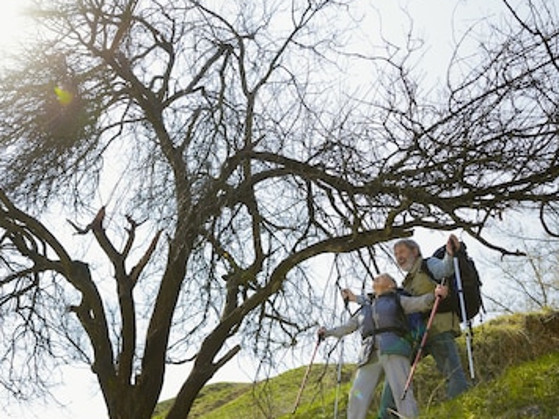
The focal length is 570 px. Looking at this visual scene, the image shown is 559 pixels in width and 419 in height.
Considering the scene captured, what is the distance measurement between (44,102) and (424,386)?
654cm

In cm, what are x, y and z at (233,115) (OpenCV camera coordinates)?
(-63, -125, 765)

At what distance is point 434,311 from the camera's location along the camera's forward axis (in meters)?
6.24

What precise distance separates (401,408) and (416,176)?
2.52m

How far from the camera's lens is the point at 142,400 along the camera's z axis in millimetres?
6952

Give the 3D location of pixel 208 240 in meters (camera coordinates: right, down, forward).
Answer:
(-0.90, 0.39, 7.05)

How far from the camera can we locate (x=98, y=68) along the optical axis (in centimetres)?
753

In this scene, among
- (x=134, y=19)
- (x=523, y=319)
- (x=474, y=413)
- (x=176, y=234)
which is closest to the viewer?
(x=474, y=413)

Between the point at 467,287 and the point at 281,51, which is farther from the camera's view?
the point at 281,51

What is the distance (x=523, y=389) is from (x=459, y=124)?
7.64ft

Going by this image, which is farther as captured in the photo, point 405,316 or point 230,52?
point 230,52

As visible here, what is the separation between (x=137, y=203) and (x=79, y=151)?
5.41 feet

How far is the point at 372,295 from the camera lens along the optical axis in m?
6.96

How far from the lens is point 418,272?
23.3 feet

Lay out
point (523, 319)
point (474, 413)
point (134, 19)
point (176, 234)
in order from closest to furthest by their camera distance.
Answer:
point (474, 413), point (176, 234), point (134, 19), point (523, 319)

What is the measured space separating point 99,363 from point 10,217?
7.29ft

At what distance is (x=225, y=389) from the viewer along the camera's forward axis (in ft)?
83.1

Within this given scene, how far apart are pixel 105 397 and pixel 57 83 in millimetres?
4029

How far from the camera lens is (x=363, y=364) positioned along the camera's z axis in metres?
6.69

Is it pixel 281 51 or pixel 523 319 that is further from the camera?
pixel 523 319

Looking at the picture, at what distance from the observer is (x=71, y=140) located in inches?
284

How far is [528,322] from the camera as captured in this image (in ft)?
31.0

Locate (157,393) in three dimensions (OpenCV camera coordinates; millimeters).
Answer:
(-1576, 2378, 7183)
